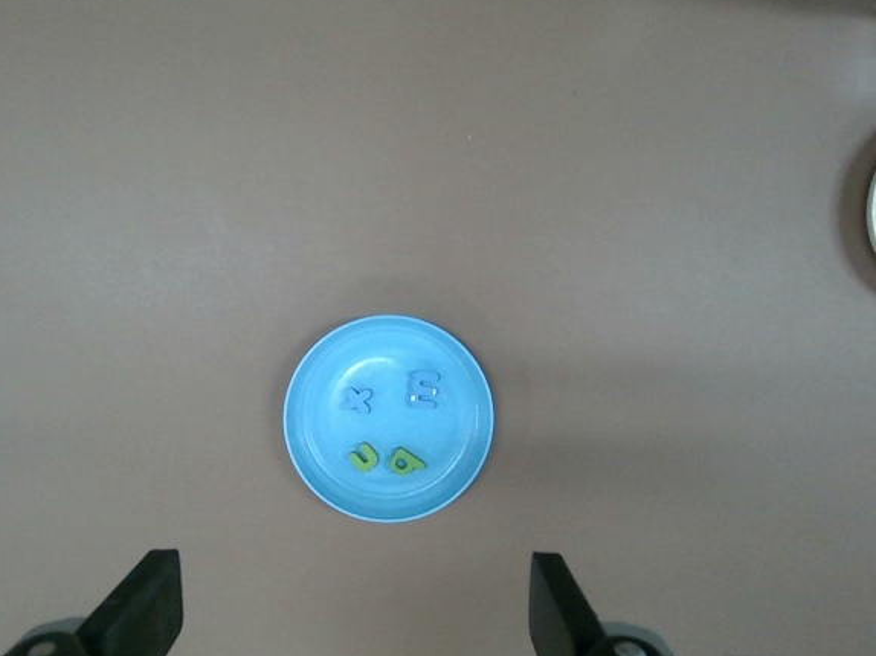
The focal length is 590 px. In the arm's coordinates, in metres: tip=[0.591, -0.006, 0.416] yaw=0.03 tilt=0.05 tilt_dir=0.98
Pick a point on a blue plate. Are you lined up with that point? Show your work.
Blue plate: pixel (389, 400)
Spot straight below the gripper: (369, 406)
Offset right in the picture: about 0.019 m
Offset up in the picture: about 0.006 m
Picture right, in the arm's axes = (cos(yaw), sin(yaw)) = (cos(0.03), sin(0.03)) = (1.000, 0.030)
Picture up, in the arm's axes = (-sin(yaw), cos(yaw)) = (-0.030, 1.000)
Move = offset right * picture right + offset up * picture up = 0.019 * (1.000, 0.030) + 0.006 * (-0.030, 1.000) = (0.019, 0.007) m
Target = tip + move = (0.591, -0.006) + (0.019, 0.007) = (0.610, 0.001) m
Distance to move = sqrt(0.019^2 + 0.007^2) = 0.02025 m
Lined up (within 0.02 m)? 0.02025 >= 0.02, so no
